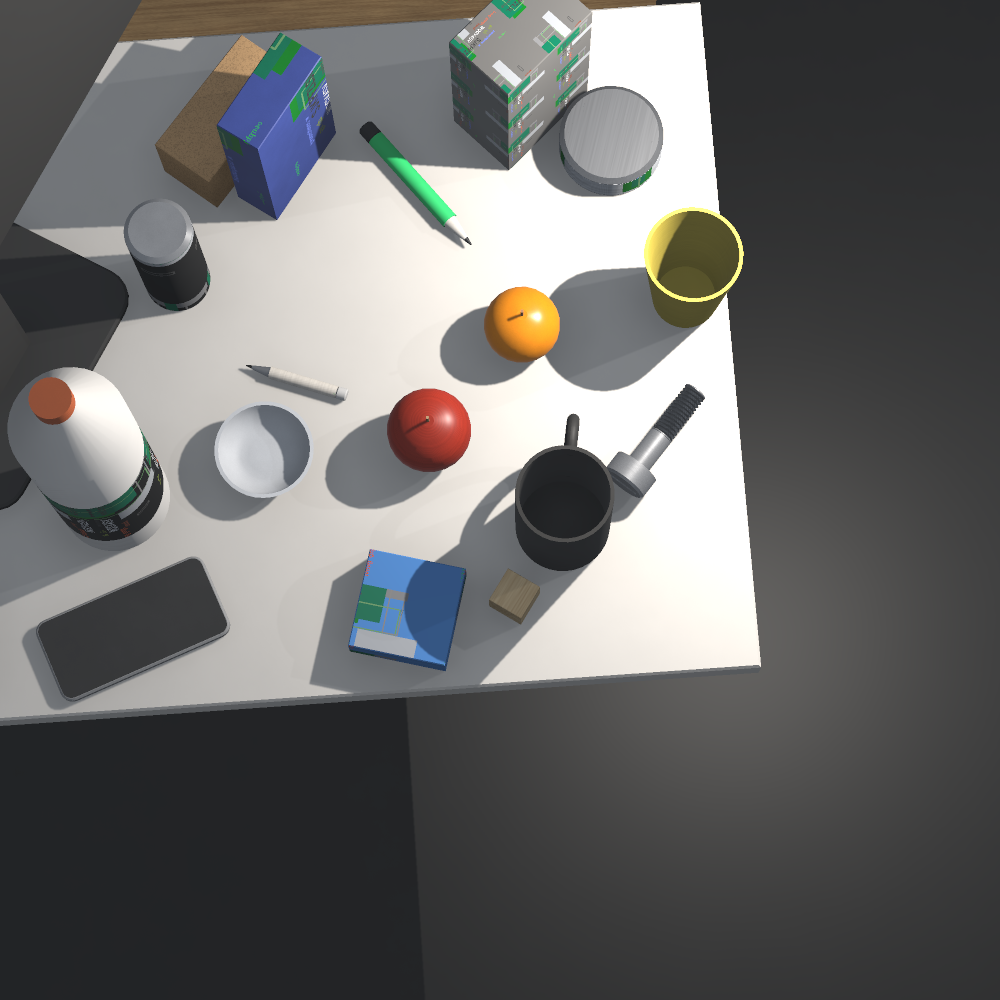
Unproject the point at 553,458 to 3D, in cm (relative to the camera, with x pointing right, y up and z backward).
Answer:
(4.1, 3.2, -209.9)

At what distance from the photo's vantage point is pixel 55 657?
7.039 feet

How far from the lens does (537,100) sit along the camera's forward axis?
2151mm

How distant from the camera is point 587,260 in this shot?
2.223 m

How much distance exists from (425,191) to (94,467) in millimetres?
430

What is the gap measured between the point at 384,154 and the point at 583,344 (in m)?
0.228

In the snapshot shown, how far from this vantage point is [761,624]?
3.035 m

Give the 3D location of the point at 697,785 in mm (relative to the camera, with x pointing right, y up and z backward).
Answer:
(218, -315, -2996)

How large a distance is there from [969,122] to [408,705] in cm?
94.2

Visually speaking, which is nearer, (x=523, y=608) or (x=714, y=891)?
(x=523, y=608)

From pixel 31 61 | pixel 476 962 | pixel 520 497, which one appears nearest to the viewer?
pixel 31 61

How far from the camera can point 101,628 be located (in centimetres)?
215.0

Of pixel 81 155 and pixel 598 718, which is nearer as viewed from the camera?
pixel 81 155

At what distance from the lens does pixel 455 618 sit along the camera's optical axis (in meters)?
2.135

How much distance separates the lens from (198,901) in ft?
9.751

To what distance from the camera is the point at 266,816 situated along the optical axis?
9.817 feet

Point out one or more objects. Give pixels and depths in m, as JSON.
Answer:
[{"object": "pen", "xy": [302, 382], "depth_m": 2.192}, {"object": "box", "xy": [277, 126], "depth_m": 2.081}]

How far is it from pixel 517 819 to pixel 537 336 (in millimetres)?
962
